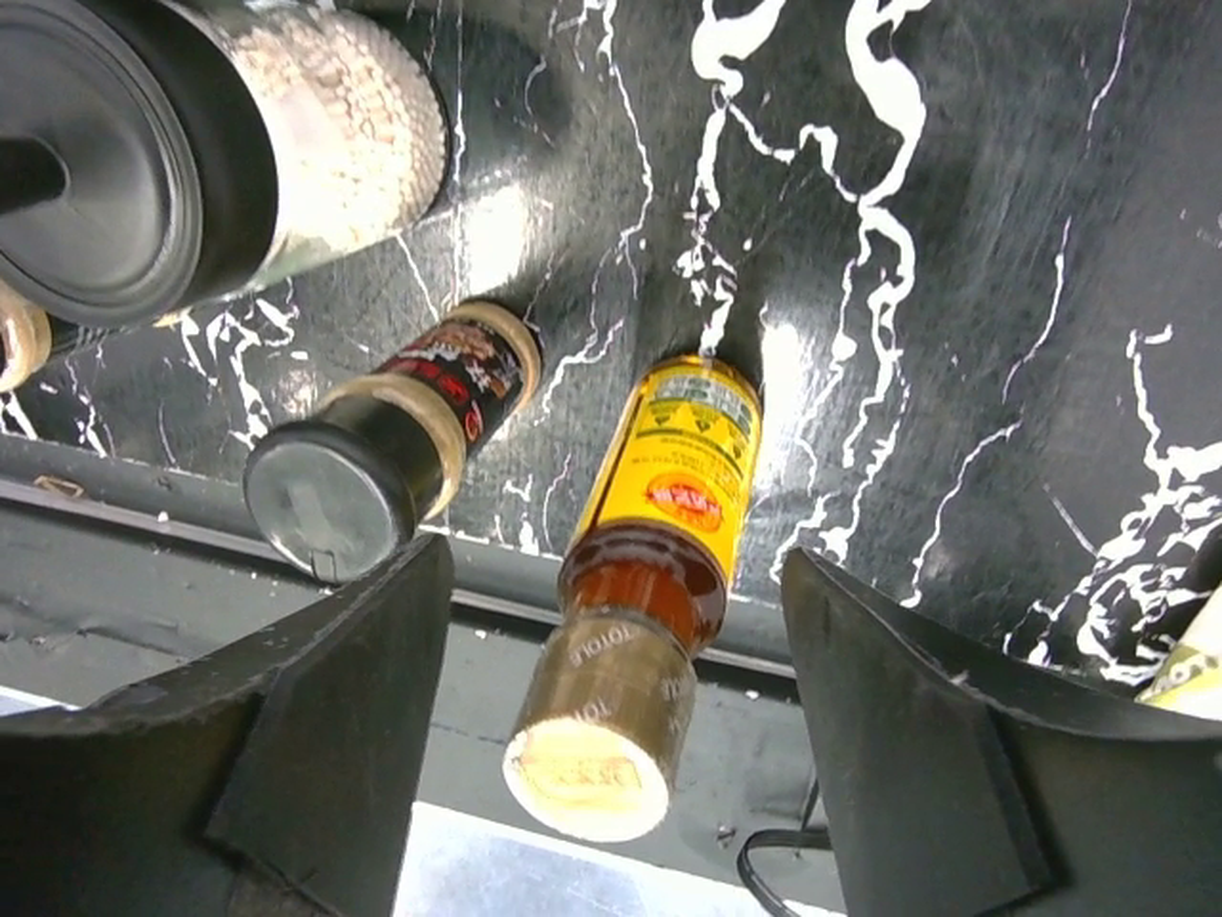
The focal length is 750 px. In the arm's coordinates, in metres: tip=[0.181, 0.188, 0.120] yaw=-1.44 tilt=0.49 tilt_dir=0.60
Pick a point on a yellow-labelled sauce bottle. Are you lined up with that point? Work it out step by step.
Yellow-labelled sauce bottle: at (646, 572)
Going straight down, the gripper lands at: (609, 564)
Error right in the picture ≈ 0.007 m
Error up in the picture ≈ 0.001 m
Picture right, in the arm's axes = (cos(yaw), sin(yaw)) = (cos(-1.44), sin(-1.44)) = (0.130, -0.991)
Picture up, in the arm's axes = (-sin(yaw), cos(yaw)) = (0.991, 0.130)
Move = error right * picture right + error up * picture up = 0.007 * (0.130, -0.991) + 0.001 * (0.991, 0.130) = (0.002, -0.007) m
Target = tip + move = (0.181, 0.188) + (0.002, -0.007) = (0.183, 0.181) m
Distance to move = sqrt(0.002^2 + (-0.007)^2) = 0.007 m
Lined up (within 0.02 m)? 0.007 < 0.02, so yes
